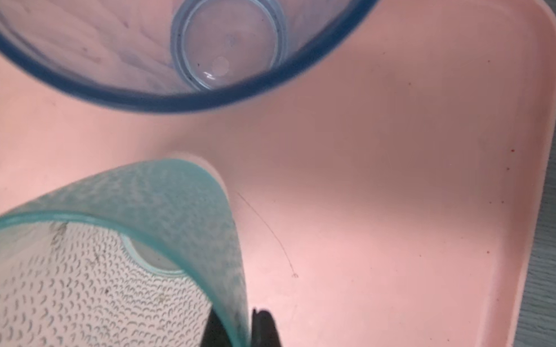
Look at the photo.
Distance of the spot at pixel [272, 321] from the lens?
9.4 cm
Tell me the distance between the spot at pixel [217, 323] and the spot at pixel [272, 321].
1.6 cm
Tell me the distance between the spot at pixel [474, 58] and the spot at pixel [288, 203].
11.9 cm
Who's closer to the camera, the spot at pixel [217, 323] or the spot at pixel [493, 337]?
The spot at pixel [217, 323]
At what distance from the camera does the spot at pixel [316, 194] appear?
20.0 cm
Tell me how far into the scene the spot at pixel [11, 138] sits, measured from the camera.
19.0 cm
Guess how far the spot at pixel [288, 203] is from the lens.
19.9 cm
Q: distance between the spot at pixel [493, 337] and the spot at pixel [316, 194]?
10.9 cm
